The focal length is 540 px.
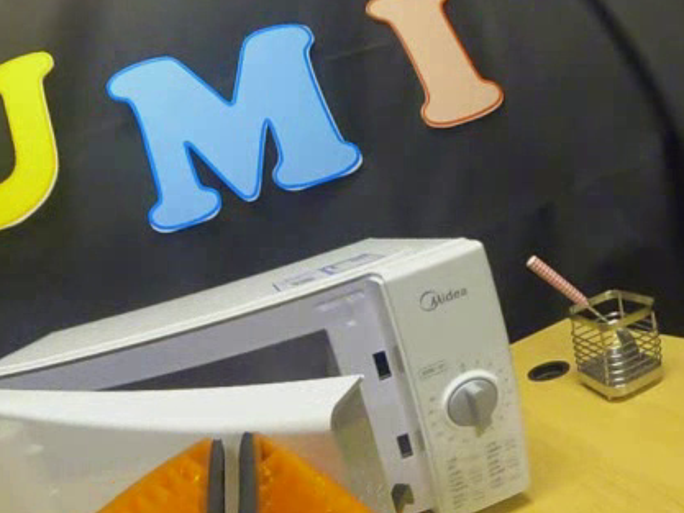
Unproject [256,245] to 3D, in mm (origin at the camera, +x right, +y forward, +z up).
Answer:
(-116, 730, 18)

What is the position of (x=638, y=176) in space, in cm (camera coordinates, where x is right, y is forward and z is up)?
(49.6, 77.9, 13.9)

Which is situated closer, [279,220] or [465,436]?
[465,436]

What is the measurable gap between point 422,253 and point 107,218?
20.48 inches

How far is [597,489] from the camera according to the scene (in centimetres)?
35.6

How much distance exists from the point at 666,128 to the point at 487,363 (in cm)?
68.1

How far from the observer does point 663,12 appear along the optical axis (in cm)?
65.9

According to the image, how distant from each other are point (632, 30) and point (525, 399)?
67.6cm

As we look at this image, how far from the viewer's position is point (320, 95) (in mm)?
746

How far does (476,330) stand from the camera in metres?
0.34

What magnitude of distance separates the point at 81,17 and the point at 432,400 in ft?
2.60

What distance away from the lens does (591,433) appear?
0.45m

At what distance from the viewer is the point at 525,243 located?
0.79 m

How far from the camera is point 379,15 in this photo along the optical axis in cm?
76.7

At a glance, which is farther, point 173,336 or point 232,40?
point 232,40

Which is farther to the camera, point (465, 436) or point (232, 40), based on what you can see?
point (232, 40)

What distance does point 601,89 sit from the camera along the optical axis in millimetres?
782

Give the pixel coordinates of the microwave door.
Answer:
(138,438)
